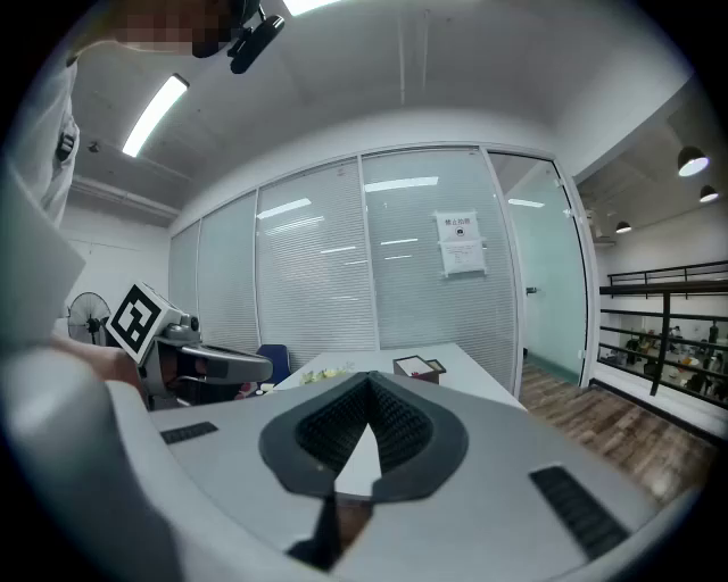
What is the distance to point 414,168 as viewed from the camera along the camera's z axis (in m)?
1.251

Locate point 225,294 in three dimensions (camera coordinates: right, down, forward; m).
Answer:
(-1.532, 0.066, 1.557)

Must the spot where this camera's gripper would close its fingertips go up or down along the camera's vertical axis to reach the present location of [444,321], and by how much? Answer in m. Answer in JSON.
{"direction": "down", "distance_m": 0.184}

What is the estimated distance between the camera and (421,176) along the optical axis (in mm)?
1240

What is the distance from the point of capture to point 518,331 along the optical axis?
1.079 m

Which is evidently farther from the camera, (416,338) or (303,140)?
(303,140)

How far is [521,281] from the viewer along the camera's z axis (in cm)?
108.5

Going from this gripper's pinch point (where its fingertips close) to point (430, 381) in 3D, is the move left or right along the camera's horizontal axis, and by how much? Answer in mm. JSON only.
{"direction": "right", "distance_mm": 247}

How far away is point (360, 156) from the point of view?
131.8 centimetres

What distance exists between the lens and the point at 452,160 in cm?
120.0

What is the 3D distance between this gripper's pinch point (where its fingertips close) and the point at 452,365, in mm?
899

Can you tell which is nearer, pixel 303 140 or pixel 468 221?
pixel 468 221

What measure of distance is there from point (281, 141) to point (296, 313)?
1.966 metres

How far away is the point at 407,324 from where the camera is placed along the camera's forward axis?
122.9 cm

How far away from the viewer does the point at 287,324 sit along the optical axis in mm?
1391

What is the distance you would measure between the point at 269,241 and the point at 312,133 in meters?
1.284

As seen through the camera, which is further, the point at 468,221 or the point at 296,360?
the point at 296,360

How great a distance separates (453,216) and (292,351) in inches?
67.42

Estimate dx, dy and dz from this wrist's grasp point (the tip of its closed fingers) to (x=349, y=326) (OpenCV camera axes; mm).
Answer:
(-128, 237, 1185)

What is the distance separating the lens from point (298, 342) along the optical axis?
1365 mm

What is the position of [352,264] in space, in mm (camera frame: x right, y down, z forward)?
(-119, -189, 1310)

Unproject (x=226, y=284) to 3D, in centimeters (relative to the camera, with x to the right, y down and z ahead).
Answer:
(-151.5, -4.4, 155.7)

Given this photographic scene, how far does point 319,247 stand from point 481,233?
129.8 cm

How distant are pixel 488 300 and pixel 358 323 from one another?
3.284 feet

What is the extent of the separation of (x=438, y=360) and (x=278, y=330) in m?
1.301
